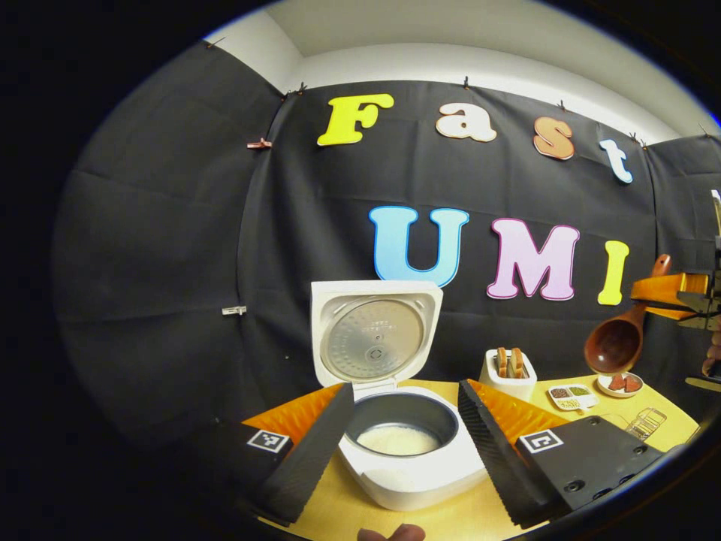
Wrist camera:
- the spot at pixel (551, 400) observed depth: 45.2 centimeters.
- the spot at pixel (534, 165) to the spot at pixel (547, 343) straight line: 77.3 centimeters.
- line length the spot at pixel (514, 192) to the spot at pixel (555, 249): 27.3 centimeters.
